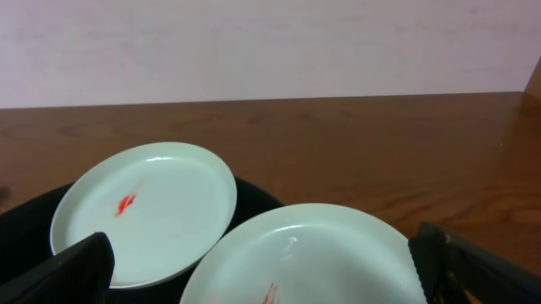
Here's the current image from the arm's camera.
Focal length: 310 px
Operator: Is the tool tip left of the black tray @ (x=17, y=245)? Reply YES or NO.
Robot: NO.
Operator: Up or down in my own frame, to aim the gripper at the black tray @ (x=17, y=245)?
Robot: The gripper should go down.
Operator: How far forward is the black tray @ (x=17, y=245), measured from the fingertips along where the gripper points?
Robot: Around 16.0 centimeters to go.
